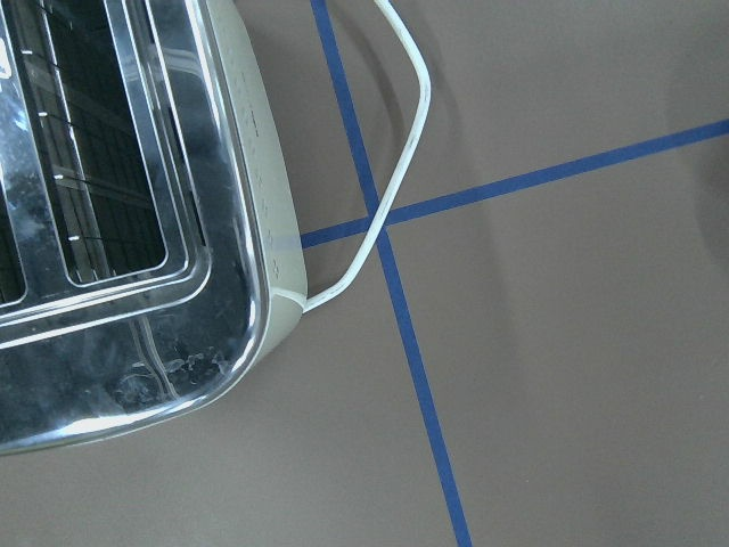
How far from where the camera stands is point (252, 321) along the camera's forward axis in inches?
7.65

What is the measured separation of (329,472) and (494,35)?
0.329 meters

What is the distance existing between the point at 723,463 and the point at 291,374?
1.036 feet

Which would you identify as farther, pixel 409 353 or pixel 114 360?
pixel 409 353

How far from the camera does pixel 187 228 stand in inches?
7.54

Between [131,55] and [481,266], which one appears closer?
[131,55]

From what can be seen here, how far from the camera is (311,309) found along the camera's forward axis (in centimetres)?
37.3

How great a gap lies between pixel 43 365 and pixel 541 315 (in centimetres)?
30.3

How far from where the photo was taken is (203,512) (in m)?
0.375

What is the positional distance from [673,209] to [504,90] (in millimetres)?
146

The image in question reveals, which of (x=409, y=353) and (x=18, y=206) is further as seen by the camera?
(x=409, y=353)

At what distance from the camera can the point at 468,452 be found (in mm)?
376

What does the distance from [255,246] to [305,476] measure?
23.6cm

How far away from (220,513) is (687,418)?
1.113 feet

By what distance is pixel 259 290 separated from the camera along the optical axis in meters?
0.195

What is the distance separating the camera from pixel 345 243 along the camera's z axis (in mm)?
373

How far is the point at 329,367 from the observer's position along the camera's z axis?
374 mm

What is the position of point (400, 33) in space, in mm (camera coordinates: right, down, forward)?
(24, -160, 349)

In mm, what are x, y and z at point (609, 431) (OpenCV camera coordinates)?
(175, 111, 376)

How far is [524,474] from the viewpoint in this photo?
0.376 m

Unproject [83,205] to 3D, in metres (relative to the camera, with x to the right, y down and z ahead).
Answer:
(-0.115, -0.029, 0.216)
